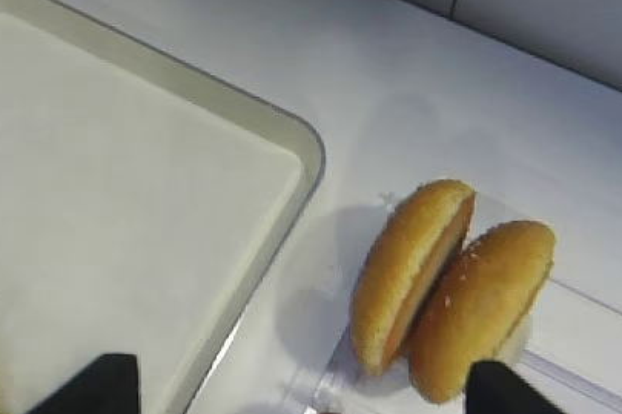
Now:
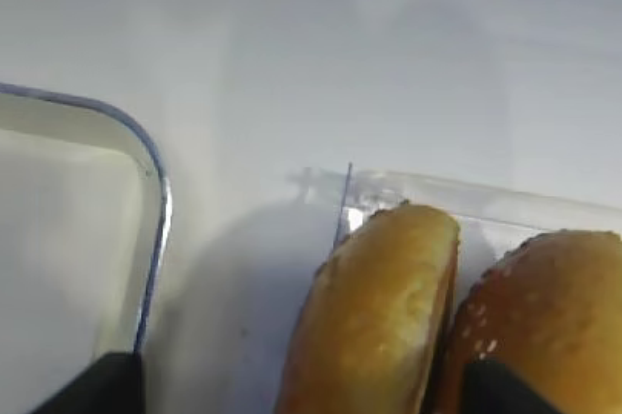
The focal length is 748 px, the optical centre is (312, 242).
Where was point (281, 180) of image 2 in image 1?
[376, 194]
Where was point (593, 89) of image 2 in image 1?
[556, 200]
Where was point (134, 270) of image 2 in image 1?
[280, 214]
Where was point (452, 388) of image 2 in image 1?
[456, 261]
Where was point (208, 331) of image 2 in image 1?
[310, 259]
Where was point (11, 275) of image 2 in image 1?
[211, 195]
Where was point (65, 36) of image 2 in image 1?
[283, 88]
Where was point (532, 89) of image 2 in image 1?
[524, 190]
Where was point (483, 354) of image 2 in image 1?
[475, 247]
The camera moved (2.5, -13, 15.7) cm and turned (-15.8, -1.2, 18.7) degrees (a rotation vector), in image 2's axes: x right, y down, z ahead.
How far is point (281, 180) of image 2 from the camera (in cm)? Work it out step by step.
Same point in image 1: (376, 194)
Lens distortion: small
With the camera's turn undone = (376, 194) rotated by (15.8, 1.2, -18.7) degrees = (341, -41)
Shift in y = -41 − 180 = -221 px
Pixels from centre = -41 − 242 = -283 px
Depth = (focal length × move down − pixels from centre × move ahead) ÷ shift = (748 × (-13) − (-283) × 15.7) ÷ (-221) = (-9724 − (-4443.1)) ÷ (-221) = -5280.9 ÷ (-221) = 23.9 cm
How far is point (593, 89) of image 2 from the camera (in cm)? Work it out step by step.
Same point in image 1: (556, 200)
Lens distortion: small
With the camera's turn undone = (556, 200) rotated by (15.8, 1.2, -18.7) degrees = (528, -101)
Shift in y = -101 − 89 = -190 px
Pixels from centre = -101 − 242 = -343 px
Depth = (focal length × move down − pixels from centre × move ahead) ÷ shift = (748 × (-13) − (-343) × 15.7) ÷ (-190) = (-9724 − (-5385.1)) ÷ (-190) = -4338.9 ÷ (-190) = 22.8 cm
